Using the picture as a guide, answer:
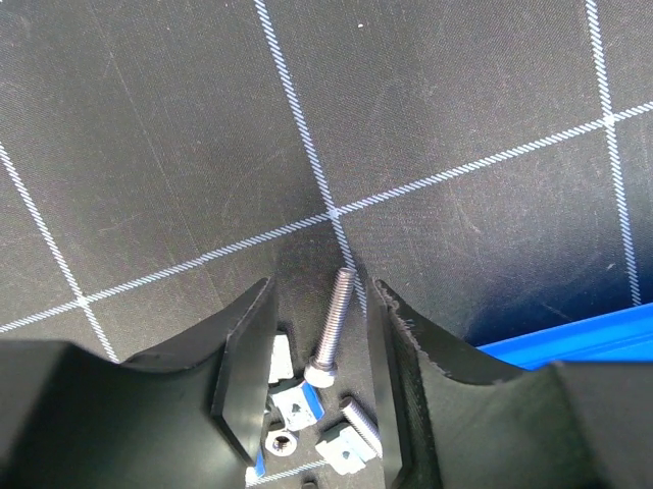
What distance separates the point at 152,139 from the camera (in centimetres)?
14.5

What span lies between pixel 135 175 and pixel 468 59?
0.418 ft

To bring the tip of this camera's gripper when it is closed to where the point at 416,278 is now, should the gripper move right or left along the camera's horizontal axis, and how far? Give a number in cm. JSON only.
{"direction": "right", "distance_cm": 3.8}

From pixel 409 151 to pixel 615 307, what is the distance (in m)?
0.106

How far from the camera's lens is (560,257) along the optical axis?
0.155 m

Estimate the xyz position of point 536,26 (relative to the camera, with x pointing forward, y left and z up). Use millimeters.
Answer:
(134, -71, 74)

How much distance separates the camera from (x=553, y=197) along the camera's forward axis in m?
0.149

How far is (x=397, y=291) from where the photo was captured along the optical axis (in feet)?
0.522

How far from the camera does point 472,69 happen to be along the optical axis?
138 mm

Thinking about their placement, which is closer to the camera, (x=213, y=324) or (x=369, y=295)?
(x=213, y=324)

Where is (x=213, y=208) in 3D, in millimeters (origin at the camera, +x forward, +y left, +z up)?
(152, 43, 14)

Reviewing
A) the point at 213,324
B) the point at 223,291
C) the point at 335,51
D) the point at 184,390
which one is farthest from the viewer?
the point at 223,291

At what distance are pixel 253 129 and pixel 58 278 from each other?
100 millimetres

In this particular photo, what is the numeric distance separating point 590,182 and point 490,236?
0.134 ft

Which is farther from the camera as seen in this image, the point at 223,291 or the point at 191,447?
the point at 223,291

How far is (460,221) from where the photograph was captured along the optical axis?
15.1cm

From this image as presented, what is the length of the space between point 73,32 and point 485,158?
0.152m

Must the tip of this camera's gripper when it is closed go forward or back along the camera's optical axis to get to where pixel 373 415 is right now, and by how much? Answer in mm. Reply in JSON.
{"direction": "forward", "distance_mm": 25}

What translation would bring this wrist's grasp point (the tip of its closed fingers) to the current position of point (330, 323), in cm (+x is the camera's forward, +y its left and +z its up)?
(1.2, -0.4, -1.4)

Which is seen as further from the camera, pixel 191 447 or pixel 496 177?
pixel 496 177

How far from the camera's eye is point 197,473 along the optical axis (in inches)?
2.70

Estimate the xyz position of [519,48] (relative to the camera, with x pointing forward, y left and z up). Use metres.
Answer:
(0.136, -0.066, 0.067)

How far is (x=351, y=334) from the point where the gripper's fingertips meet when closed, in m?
0.027

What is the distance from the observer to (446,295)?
0.523ft

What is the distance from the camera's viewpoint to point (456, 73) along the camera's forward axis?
0.454 feet

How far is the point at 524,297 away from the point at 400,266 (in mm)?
52

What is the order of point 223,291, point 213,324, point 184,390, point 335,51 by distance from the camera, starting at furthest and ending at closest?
point 223,291 > point 335,51 > point 213,324 > point 184,390
